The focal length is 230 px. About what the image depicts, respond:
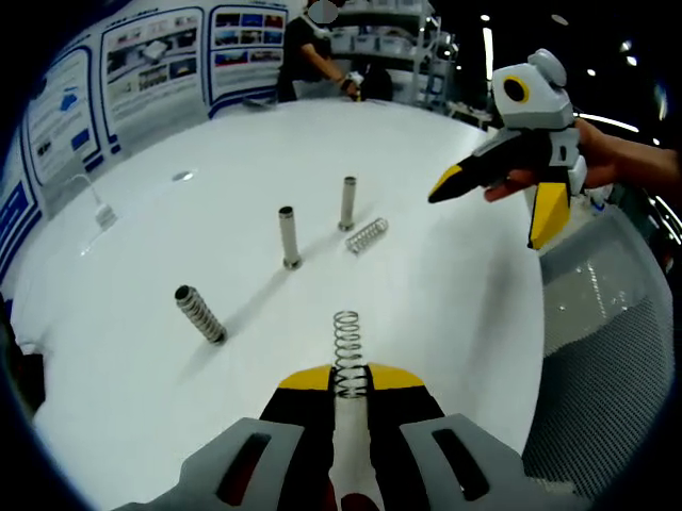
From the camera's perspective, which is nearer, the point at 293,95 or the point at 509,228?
the point at 509,228

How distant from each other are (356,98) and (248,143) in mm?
1038

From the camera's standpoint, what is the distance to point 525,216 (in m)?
0.321

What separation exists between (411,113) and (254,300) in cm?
126.6

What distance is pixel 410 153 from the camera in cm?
44.4

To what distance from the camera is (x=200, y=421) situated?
0.323 feet

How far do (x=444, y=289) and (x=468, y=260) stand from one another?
0.059m

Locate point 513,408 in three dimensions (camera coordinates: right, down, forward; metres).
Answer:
(0.133, 0.116, 0.112)

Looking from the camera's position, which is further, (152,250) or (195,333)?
(152,250)

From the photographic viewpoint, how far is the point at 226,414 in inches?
4.19

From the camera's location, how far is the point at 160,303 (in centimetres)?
15.3

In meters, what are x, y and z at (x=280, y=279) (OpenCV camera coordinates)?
(-0.054, 0.016, 0.187)

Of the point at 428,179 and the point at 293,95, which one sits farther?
the point at 293,95

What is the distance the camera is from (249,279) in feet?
0.604

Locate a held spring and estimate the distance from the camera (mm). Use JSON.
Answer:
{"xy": [347, 342], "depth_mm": 153}

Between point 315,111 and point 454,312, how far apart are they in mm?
911

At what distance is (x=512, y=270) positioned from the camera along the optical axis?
0.217 m

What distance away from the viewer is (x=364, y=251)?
0.218 metres
